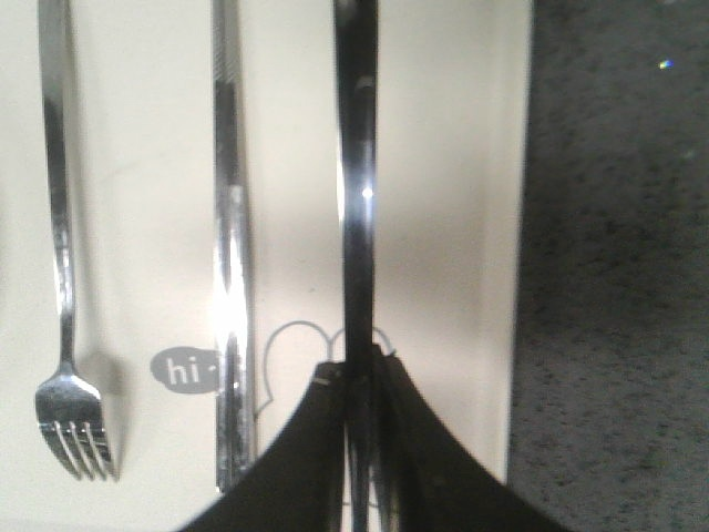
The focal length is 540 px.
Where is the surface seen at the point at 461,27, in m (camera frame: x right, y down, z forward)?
(0.036, -0.075, 0.181)

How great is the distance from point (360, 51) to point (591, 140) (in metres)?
0.133

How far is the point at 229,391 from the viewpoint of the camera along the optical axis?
0.202 m

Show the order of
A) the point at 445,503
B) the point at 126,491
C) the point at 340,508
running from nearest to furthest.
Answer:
the point at 445,503 → the point at 340,508 → the point at 126,491

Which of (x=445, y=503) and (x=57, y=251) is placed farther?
(x=57, y=251)

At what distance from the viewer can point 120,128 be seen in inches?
7.51

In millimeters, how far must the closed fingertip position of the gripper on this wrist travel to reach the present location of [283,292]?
87

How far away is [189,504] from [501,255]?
0.491 feet

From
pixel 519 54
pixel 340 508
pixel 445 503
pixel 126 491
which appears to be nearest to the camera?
pixel 445 503

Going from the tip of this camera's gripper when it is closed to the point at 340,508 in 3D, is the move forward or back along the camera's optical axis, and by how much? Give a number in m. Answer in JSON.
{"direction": "back", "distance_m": 0.029}

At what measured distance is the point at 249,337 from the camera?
0.199m

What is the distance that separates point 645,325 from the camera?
0.635 ft

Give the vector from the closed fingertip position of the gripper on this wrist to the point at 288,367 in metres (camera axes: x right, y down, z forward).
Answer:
(-0.026, 0.010, 0.084)

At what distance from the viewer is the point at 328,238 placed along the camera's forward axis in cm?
19.3

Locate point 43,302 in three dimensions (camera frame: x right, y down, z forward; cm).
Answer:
(-11.2, 1.8, 20.1)

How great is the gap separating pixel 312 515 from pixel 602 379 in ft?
0.538

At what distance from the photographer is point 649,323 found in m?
0.193

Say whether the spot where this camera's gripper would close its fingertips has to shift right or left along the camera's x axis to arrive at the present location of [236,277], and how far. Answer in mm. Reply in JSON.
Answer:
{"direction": "left", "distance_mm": 44}

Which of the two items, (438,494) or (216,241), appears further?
(216,241)

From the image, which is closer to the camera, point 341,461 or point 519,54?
point 341,461

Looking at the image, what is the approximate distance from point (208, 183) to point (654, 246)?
0.513ft

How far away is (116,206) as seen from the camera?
7.67 inches

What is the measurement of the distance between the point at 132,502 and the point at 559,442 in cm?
16.3

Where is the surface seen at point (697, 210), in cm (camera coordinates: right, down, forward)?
(11.8, -1.5, 18.8)

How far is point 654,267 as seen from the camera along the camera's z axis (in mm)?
191

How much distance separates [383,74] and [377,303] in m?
0.079

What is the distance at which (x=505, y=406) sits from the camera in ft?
0.658
